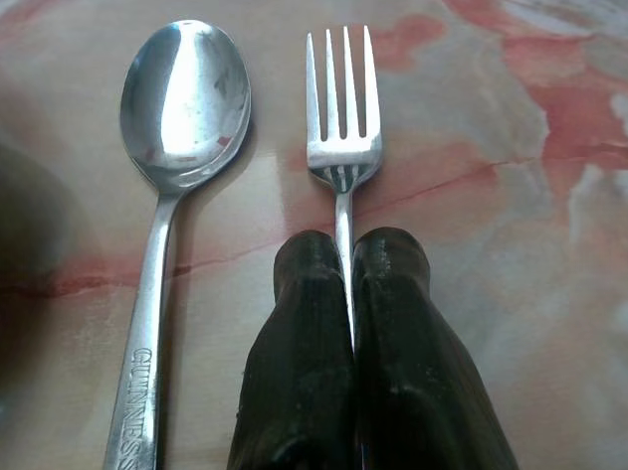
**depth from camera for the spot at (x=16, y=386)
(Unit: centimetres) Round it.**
9

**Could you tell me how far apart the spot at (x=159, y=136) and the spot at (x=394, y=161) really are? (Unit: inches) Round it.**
3

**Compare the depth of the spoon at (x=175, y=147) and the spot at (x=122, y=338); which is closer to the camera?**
spot at (x=122, y=338)

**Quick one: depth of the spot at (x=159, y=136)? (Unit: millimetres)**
120

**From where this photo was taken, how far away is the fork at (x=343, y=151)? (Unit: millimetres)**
124

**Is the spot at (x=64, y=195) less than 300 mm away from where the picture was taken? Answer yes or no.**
yes

